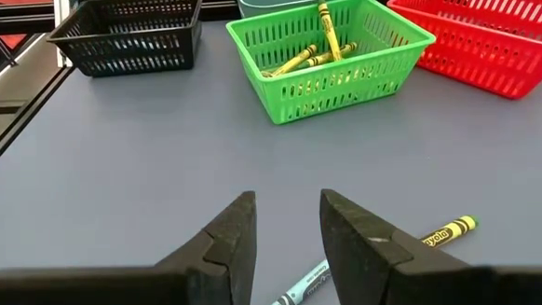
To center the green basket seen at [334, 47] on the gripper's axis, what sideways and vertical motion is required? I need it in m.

Right by 0.064 m / up by 0.052 m.

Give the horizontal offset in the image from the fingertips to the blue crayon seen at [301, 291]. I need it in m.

Right by 0.013 m.

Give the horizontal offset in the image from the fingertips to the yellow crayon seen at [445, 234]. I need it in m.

Right by 0.102 m.

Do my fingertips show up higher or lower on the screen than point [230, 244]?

Higher.

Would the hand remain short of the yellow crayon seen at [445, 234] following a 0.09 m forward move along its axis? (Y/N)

N.

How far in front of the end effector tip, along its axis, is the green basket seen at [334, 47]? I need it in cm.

Approx. 22.2 cm.

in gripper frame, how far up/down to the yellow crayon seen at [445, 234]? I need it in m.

Down by 0.052 m.

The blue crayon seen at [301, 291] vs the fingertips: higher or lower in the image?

Lower.

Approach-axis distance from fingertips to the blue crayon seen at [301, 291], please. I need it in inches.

Approx. 1.4 in.

